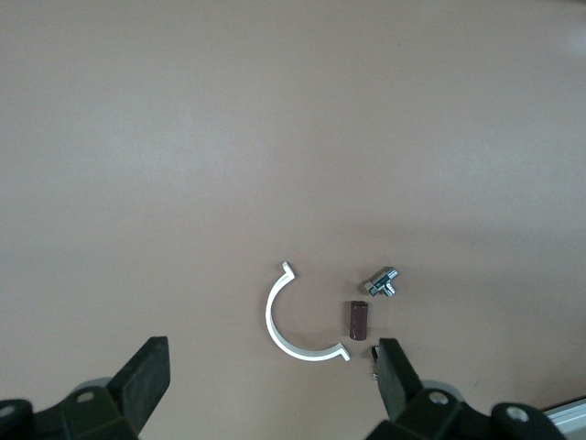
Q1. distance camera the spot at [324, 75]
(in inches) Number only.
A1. 22.7

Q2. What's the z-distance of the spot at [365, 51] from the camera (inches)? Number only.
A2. 22.5

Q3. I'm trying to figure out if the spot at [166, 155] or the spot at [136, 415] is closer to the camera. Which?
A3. spot at [136, 415]

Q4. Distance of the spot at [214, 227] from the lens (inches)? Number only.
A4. 23.7

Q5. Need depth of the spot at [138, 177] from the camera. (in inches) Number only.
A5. 23.3

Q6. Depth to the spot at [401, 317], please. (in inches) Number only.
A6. 24.5

